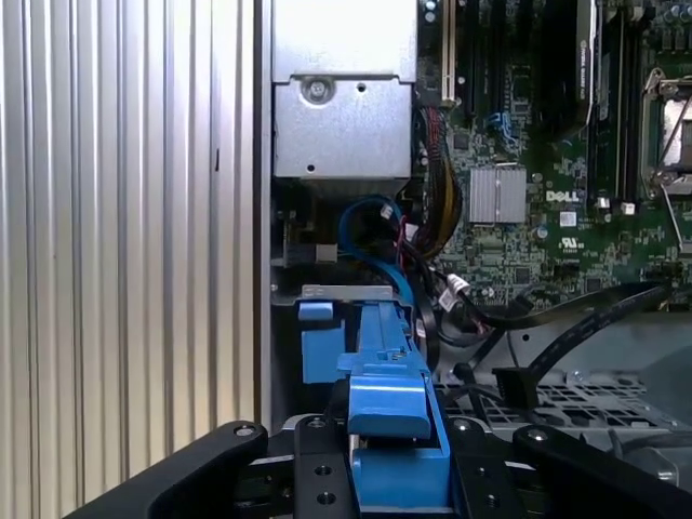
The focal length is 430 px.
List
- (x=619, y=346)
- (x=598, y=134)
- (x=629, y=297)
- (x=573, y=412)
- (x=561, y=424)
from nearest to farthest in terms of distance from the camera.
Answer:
(x=629, y=297) < (x=561, y=424) < (x=573, y=412) < (x=598, y=134) < (x=619, y=346)

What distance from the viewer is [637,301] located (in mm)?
186

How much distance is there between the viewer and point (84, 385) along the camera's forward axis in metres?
0.365

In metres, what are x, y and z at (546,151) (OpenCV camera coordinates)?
(0.158, -0.089, 0.335)

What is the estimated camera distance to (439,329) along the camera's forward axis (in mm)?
347

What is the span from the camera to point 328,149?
195 mm

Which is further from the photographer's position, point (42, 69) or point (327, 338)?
point (42, 69)

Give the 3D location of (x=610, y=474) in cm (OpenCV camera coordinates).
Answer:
(5.6, 4.5, 9.0)

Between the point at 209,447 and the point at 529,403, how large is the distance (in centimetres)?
10.7

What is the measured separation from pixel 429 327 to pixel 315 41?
6.18 inches

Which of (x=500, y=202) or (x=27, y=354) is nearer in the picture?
(x=500, y=202)

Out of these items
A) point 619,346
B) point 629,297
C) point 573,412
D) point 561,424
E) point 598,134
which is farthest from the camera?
point 619,346

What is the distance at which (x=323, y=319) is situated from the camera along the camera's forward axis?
0.207 metres

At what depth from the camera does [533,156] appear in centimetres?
33.6

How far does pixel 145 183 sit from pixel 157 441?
0.731 ft

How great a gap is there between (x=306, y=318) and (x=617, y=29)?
0.319m

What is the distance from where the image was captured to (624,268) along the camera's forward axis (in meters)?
0.341

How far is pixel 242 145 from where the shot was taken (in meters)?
0.361

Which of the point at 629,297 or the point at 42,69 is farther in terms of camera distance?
the point at 42,69

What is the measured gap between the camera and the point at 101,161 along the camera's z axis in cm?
36.0

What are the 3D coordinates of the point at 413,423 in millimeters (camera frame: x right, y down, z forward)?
(16, 38, 102)

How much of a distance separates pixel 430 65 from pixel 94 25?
0.284m

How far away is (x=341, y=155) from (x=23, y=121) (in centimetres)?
32.6
